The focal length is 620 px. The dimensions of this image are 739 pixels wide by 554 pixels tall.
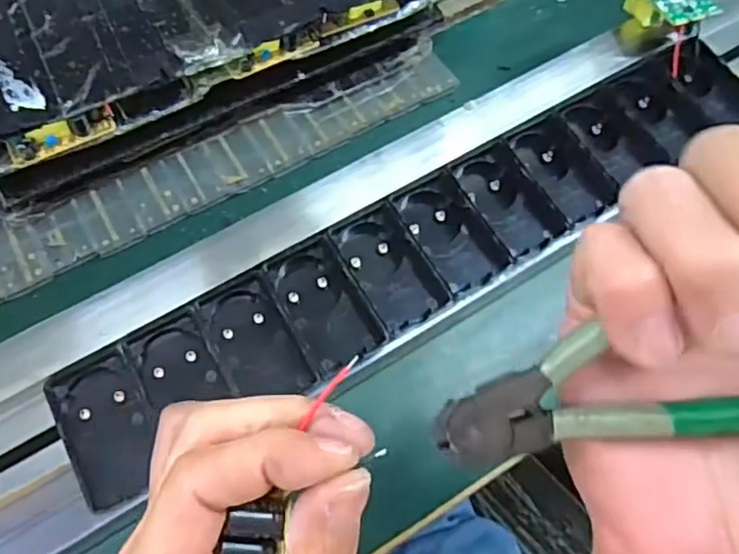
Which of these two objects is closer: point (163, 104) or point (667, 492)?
point (667, 492)

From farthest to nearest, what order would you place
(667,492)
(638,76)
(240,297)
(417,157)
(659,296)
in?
(638,76) → (417,157) → (240,297) → (667,492) → (659,296)

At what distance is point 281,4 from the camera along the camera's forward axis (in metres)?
0.38

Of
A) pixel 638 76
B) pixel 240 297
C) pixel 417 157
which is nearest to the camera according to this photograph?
pixel 240 297

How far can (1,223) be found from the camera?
0.39 meters

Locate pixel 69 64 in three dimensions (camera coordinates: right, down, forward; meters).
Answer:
(-0.179, -0.127, 0.343)

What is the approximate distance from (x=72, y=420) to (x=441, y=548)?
29.5 cm

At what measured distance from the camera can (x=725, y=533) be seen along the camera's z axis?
7.18 inches

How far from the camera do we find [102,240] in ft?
1.31

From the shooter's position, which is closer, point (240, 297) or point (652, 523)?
point (652, 523)

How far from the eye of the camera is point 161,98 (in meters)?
0.37

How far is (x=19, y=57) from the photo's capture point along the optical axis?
339mm

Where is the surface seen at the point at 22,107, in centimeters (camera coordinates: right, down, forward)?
(-20.0, -9.8, 33.0)

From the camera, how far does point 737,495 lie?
18.1 centimetres

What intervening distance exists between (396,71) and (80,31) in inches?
9.27

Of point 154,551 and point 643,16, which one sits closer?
point 154,551

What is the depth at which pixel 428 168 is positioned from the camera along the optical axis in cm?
38.6

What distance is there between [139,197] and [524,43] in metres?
0.34

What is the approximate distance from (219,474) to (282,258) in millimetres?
186

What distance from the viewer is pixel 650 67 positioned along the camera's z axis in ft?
1.46

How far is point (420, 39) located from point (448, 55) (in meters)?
0.03

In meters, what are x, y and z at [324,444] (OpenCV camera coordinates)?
(-0.014, 0.048, 0.185)

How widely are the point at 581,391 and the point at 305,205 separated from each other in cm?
22.1
